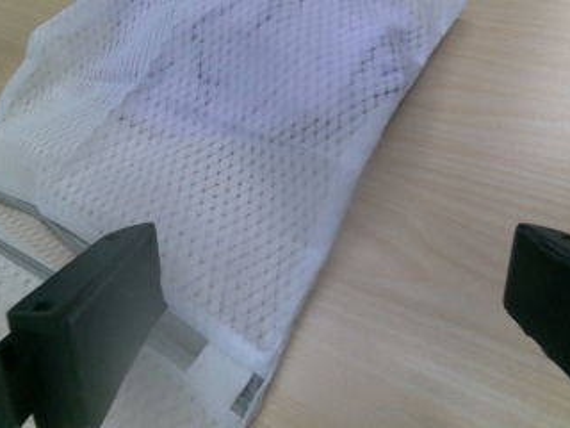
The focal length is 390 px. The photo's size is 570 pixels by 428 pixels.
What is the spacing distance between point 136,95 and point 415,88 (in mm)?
183

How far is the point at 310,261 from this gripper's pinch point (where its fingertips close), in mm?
70

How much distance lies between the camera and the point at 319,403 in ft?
0.50

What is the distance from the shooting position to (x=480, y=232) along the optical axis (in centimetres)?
18.1

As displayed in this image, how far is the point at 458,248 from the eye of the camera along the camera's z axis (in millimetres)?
179

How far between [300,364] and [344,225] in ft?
0.23

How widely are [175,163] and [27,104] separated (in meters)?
0.15

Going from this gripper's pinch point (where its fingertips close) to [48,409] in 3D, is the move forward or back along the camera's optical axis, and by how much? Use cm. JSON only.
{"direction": "back", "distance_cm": 5.0}

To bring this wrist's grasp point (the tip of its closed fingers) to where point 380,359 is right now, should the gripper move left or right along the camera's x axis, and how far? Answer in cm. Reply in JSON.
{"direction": "right", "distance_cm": 2.7}

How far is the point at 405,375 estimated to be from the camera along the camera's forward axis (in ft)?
0.51

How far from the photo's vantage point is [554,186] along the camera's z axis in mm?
187

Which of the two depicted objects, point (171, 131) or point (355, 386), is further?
point (171, 131)

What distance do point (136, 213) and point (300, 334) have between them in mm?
106

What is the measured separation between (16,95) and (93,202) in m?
0.14

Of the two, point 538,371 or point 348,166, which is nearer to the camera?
point 538,371

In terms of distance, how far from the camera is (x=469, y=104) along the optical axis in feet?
0.74

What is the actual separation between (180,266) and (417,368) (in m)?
0.12

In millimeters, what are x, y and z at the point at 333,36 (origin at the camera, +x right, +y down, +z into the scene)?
(28, -99, 214)

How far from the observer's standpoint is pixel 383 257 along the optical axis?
18.3cm

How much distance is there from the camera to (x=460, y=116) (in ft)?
0.73

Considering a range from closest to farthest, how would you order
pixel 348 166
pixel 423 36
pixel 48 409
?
pixel 48 409, pixel 348 166, pixel 423 36

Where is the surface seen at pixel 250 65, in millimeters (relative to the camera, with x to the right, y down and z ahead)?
(-20, -88, 228)

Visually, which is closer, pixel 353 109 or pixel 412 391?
pixel 412 391

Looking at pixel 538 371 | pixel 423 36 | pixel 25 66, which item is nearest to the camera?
pixel 538 371

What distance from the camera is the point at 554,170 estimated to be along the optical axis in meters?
0.19

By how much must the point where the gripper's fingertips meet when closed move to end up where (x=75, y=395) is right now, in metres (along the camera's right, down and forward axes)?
(-0.046, 0.022, -0.049)

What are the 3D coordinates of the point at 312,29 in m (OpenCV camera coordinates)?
(0.016, -0.104, 0.218)
